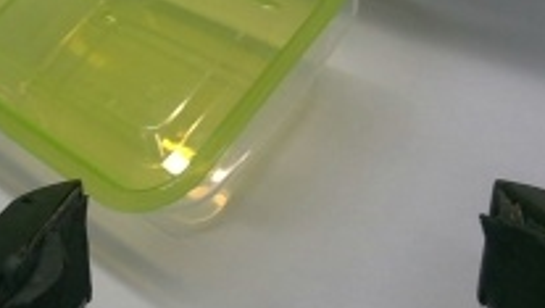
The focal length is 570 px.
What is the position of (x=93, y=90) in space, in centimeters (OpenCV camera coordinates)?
(-7.6, -2.7, 24.1)

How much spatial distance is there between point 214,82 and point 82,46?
6.4cm

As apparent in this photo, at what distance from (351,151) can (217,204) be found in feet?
0.174

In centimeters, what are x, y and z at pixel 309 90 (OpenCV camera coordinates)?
(1.4, -2.5, 22.9)

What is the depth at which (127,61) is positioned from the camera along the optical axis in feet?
0.809

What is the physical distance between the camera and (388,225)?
19.5 centimetres

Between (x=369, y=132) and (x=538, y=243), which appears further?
(x=369, y=132)

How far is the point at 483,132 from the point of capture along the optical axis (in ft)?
0.673

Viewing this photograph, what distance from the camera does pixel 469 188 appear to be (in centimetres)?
19.6

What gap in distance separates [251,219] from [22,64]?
0.384ft

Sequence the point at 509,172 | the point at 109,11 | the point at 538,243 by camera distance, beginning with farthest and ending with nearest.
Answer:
the point at 109,11 → the point at 509,172 → the point at 538,243

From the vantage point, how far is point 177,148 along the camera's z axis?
0.220 meters

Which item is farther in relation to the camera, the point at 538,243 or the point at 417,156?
the point at 417,156

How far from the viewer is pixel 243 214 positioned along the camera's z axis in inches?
8.17

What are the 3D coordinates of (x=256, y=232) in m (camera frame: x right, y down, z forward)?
(-0.006, 0.028, 0.203)

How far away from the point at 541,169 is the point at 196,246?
0.120 meters

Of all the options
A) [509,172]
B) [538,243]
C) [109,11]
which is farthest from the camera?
[109,11]

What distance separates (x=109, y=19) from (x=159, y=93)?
1.85 inches

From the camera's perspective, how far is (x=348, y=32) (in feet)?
0.789

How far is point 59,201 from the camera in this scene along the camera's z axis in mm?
92

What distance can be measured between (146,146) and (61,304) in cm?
14.4

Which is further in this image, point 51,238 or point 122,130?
point 122,130

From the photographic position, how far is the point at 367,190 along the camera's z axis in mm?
203
